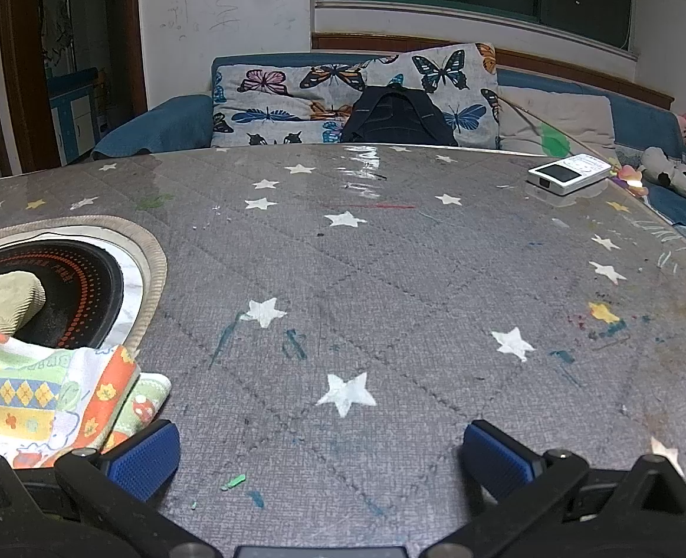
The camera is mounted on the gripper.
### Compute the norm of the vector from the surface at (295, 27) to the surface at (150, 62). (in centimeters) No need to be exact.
70

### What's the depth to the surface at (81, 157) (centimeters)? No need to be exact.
283

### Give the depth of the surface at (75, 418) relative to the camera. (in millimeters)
138

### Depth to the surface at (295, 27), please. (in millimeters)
1724

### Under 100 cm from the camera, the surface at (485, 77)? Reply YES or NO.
NO

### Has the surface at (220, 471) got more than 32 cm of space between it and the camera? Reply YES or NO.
NO

